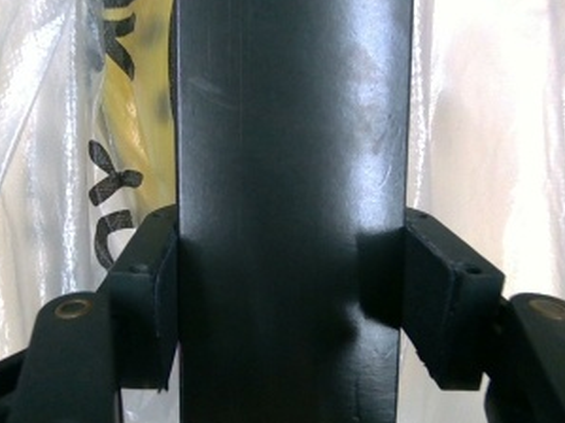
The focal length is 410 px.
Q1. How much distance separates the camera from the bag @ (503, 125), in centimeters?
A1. 21.1

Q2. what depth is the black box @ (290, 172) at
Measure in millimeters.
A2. 89

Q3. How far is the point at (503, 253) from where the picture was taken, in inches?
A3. 8.3

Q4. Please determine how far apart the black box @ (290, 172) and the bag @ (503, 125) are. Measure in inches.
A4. 6.5

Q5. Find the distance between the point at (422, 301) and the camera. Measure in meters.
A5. 0.085

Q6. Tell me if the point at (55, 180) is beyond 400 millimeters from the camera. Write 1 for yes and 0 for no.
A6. 0

